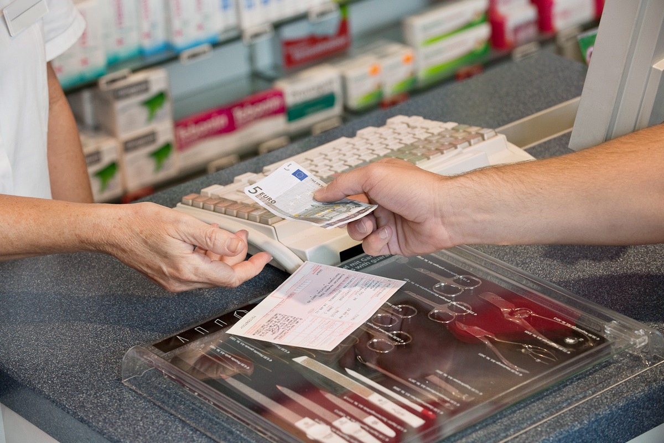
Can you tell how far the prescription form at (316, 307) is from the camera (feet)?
4.0 feet
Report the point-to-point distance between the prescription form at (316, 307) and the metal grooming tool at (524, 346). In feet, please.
0.7 feet
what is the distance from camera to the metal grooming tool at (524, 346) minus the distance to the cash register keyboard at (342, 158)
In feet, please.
-1.0 feet
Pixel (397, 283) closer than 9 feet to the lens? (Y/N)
Y
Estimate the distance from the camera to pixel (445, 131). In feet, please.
4.9 feet
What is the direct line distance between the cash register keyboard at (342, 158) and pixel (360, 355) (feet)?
1.2 feet
